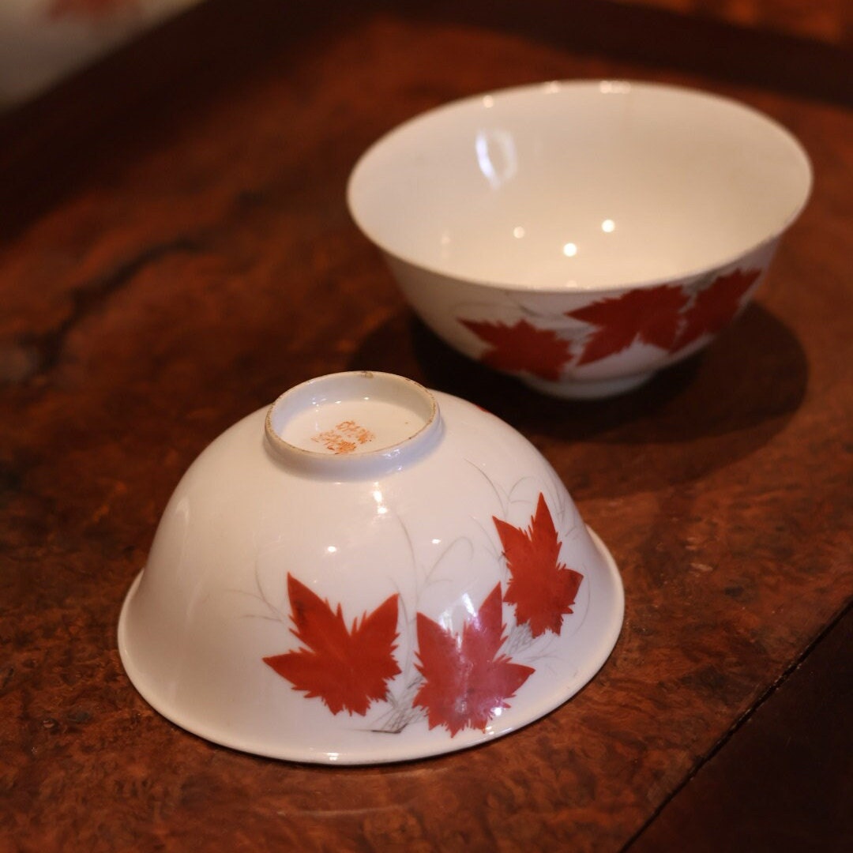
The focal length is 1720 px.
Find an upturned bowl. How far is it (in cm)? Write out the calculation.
Pixel: (368, 581)
Edge pixels: (125, 601), (610, 557)
Apparent size = sqrt((610 - 125)^2 + (601 - 557)^2) = 487 px
True size ≈ 11.2 cm
Distance = focal length * true size / apparent size = 1720 * 11.2 / 487 = 39.6 cm
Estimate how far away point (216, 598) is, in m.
0.395
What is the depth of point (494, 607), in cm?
39.3
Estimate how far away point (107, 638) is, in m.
0.434
